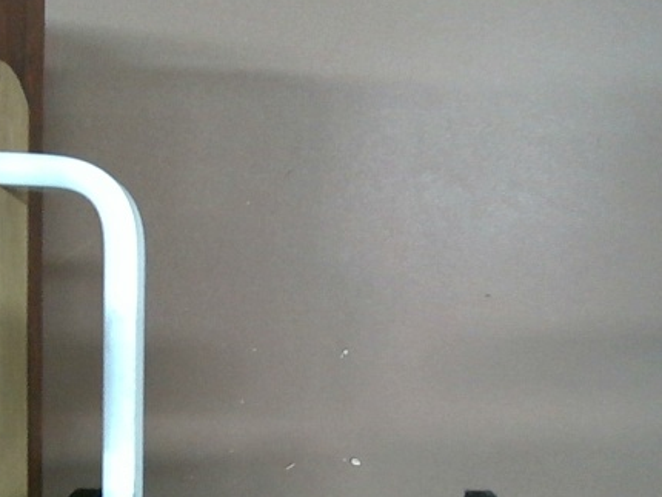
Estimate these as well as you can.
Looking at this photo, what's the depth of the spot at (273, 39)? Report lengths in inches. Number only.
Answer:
11.6
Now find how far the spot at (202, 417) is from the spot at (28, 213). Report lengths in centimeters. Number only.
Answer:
15.2
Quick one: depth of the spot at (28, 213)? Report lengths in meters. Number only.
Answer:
0.167
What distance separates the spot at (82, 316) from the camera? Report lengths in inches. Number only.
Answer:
11.1
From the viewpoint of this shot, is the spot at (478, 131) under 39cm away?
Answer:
Yes.
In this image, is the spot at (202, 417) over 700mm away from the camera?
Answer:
No.
